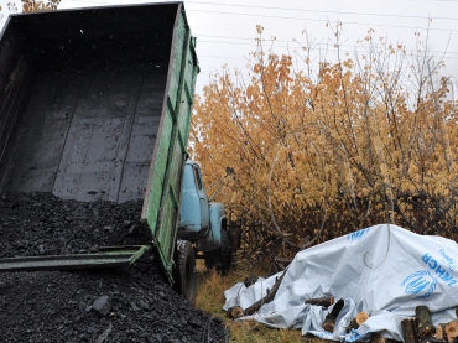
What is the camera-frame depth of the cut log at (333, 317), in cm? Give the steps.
Edge pixels: (341, 298), (327, 331)
True size across the view ≈ 39.8 cm
Size in pixels = √((341 - 327)² + (331 - 298)²) = 36 px
Focal length ≈ 700 px
Distance = focal length · true size / size in pixels = 700 · 39.8 / 36 = 773.9 cm
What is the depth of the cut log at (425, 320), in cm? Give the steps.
Edge pixels: (421, 305), (426, 337)
True size across the view ≈ 31.5 cm
Size in pixels = √((426 - 421)² + (337 - 305)²) = 32 px
Distance = focal length · true size / size in pixels = 700 · 31.5 / 32 = 689.1 cm
